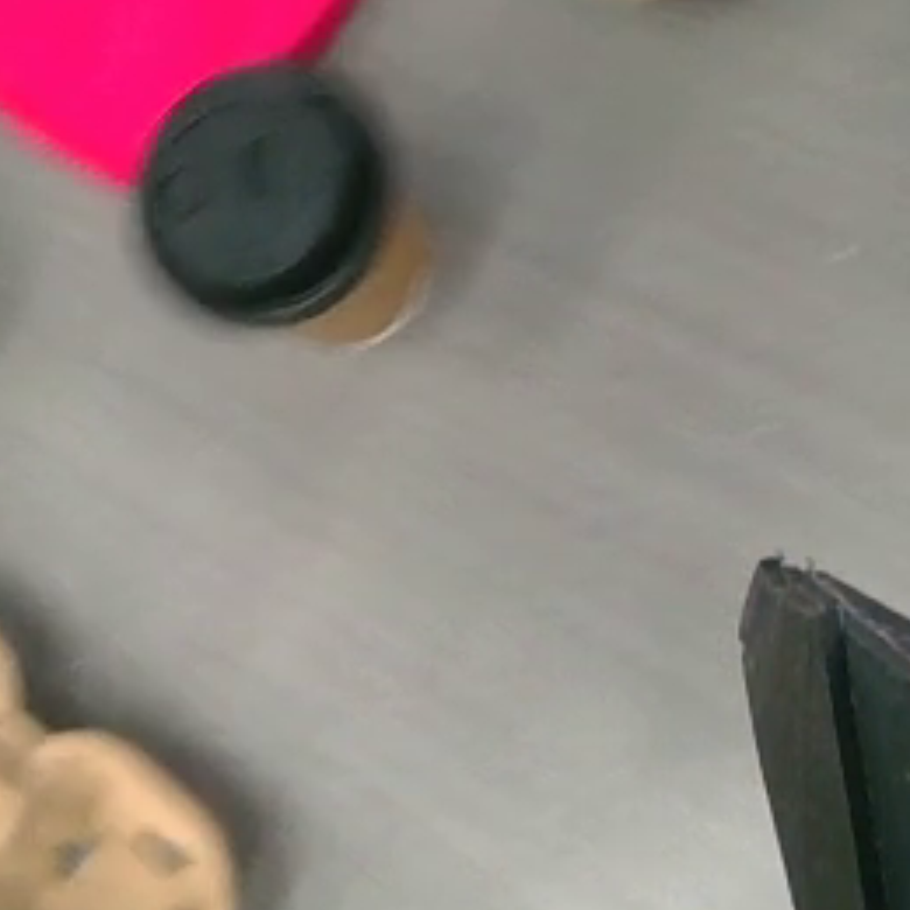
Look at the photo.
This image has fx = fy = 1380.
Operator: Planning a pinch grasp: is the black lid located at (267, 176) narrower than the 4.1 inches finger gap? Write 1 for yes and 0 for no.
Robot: 1
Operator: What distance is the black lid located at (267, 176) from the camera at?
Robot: 16.7 inches
